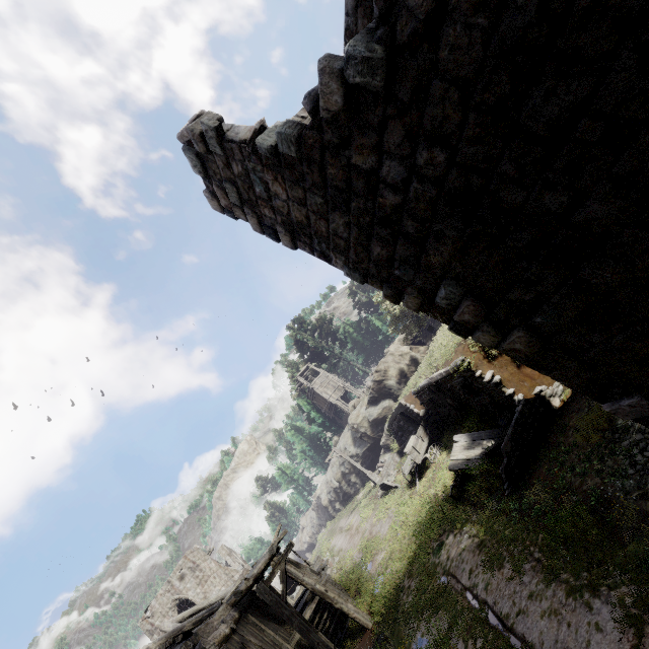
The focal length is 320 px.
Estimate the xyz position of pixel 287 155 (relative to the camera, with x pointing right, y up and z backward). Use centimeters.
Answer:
(-54, 247, -475)

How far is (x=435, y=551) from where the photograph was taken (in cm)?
1148

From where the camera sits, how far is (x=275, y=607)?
9031mm

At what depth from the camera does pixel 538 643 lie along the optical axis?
602 centimetres

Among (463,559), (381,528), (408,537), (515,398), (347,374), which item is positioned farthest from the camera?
(347,374)

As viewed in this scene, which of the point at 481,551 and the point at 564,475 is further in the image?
the point at 481,551

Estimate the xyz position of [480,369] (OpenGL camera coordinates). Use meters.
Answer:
(5.43, -1.57, -11.32)

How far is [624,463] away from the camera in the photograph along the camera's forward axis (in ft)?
21.7

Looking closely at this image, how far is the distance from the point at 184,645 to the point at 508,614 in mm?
8297

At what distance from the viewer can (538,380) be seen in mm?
10602

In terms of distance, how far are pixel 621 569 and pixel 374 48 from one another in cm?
830

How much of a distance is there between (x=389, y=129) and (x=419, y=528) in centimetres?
1530

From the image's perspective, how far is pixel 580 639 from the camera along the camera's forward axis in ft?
17.6

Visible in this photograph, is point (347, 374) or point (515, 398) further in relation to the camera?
point (347, 374)

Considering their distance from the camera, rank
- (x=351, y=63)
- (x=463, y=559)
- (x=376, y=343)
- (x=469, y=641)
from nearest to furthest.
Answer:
(x=351, y=63) < (x=469, y=641) < (x=463, y=559) < (x=376, y=343)

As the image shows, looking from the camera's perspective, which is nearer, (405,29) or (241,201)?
(405,29)

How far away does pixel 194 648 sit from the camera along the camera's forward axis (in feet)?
29.7

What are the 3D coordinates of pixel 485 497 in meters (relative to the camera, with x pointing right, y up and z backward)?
(5.17, -5.57, -10.45)

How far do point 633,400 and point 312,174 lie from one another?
5448 mm

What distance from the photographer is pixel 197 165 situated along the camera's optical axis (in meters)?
6.33

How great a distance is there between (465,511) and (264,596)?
7.00 m

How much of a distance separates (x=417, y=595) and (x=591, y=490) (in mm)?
7219

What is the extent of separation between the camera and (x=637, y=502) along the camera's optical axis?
6012mm
